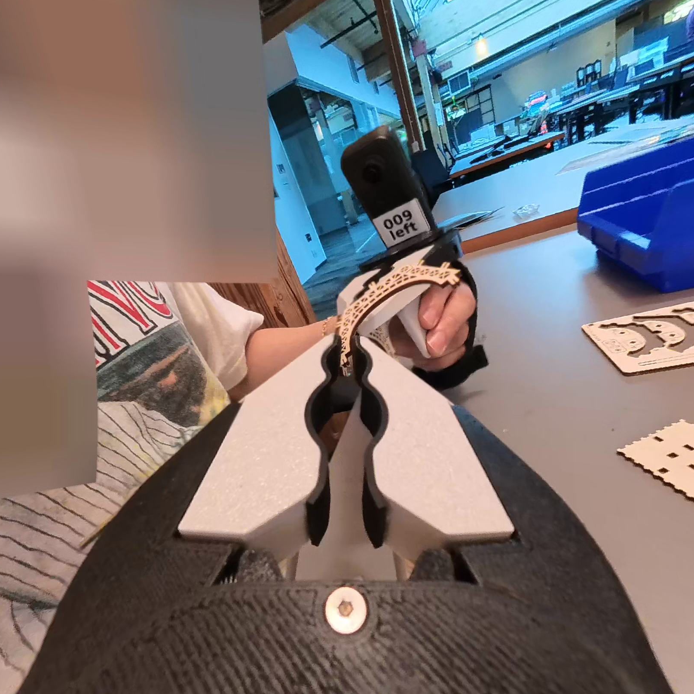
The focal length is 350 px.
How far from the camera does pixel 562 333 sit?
1.142 feet

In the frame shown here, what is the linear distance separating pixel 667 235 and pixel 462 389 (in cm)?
22.5

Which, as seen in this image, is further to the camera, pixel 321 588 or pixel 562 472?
pixel 562 472

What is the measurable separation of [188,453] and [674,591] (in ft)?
0.675

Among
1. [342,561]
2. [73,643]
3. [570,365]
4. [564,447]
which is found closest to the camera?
[73,643]

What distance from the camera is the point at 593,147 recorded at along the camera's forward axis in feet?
4.124

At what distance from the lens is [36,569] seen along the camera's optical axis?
6.61 inches

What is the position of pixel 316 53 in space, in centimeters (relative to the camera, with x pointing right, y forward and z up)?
(-44.2, 519.2, 411.0)

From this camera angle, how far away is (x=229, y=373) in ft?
1.357

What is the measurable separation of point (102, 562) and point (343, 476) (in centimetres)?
22.9

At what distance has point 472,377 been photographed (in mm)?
334

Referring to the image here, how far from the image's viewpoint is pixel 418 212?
0.281m

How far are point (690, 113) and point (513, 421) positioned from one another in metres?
4.877

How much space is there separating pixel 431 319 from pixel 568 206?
63.2cm

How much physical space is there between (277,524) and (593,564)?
0.056 m

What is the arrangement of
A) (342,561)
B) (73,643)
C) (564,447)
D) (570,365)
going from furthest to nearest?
(570,365) → (564,447) → (342,561) → (73,643)

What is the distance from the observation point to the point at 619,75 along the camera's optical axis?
4.893 meters

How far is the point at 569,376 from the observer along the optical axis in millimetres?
288

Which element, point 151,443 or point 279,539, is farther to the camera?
point 151,443

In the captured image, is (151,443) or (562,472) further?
(151,443)

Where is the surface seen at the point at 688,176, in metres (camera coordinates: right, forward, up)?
(0.429, 0.453, 0.212)

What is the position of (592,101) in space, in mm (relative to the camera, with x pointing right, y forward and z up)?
(2823, 4195, 2793)

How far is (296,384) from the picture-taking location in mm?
101
